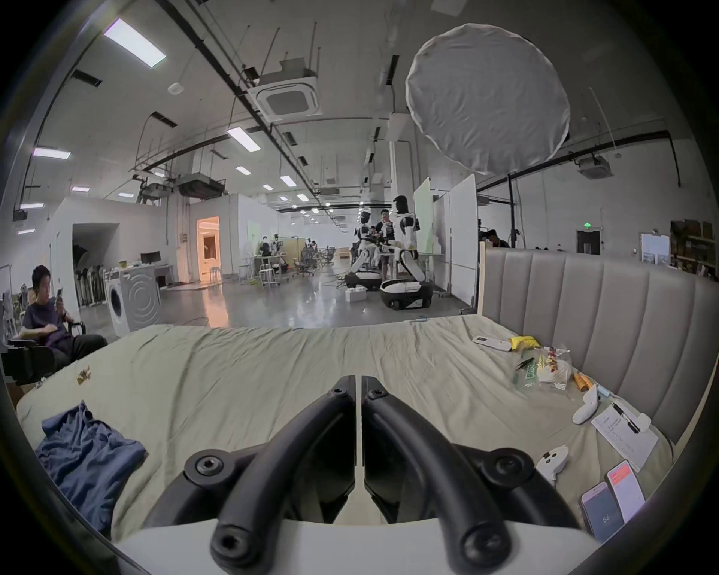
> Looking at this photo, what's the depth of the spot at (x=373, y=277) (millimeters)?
4066 millimeters
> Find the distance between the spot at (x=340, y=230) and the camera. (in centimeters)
699.8 centimeters
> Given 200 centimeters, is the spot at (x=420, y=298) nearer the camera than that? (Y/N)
N
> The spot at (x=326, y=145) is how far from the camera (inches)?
237.7 inches
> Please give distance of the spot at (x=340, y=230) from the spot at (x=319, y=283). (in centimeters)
257.5 centimeters
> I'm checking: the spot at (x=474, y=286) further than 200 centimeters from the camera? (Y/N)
Y
